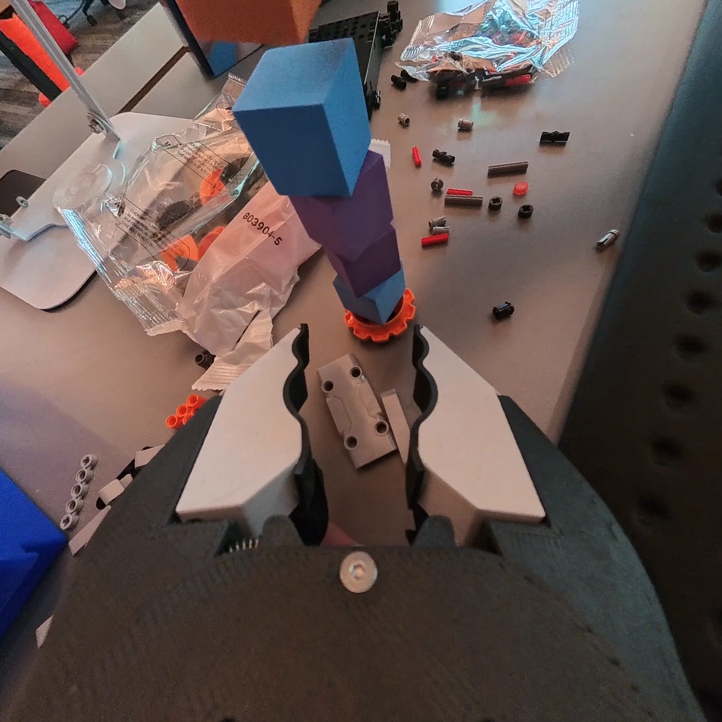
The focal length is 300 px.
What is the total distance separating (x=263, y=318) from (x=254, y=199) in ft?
0.23

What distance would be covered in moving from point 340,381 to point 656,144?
0.23 meters

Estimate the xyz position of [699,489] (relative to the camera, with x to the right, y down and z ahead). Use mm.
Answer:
(113, 43, 101)

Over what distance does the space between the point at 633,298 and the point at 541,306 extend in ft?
0.12

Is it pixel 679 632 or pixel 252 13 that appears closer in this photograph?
pixel 252 13

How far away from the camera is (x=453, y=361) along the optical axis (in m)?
0.11

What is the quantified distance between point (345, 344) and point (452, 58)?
0.23 m

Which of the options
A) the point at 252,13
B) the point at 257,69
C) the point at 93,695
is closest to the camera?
the point at 93,695

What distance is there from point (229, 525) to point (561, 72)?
335mm

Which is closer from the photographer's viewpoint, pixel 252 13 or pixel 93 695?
pixel 93 695

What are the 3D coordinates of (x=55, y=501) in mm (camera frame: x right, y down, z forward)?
(-181, 83, 179)

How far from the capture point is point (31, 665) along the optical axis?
0.15 metres

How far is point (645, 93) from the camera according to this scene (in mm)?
194

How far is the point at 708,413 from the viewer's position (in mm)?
109

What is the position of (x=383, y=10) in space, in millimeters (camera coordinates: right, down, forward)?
(23, -353, 306)

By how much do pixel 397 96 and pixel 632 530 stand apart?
319mm

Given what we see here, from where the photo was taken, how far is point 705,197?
13.9 centimetres

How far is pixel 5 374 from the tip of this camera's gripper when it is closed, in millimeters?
283

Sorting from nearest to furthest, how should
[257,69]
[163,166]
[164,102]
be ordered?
1. [257,69]
2. [163,166]
3. [164,102]

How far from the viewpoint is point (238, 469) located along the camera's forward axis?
0.230ft

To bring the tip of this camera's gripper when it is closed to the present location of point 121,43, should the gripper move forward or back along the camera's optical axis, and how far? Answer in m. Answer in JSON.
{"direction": "forward", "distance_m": 0.284}

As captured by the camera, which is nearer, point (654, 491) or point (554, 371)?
point (654, 491)

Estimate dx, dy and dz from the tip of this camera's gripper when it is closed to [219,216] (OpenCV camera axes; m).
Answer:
(-0.094, -0.080, 0.049)

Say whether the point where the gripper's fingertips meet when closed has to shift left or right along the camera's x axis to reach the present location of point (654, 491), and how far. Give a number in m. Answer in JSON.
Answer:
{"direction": "right", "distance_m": 0.101}

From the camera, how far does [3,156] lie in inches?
14.91

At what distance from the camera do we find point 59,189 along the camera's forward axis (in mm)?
291

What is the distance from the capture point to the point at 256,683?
1.52 inches
